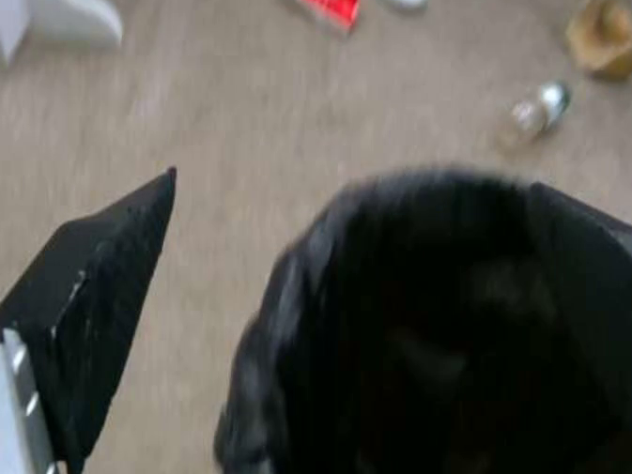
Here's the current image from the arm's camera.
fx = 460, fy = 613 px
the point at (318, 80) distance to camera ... 30.6 inches
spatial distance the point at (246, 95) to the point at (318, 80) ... 5.2 inches
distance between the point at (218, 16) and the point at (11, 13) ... 12.8 inches
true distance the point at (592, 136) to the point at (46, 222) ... 34.4 inches
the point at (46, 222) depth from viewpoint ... 21.6 inches
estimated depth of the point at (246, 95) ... 28.5 inches
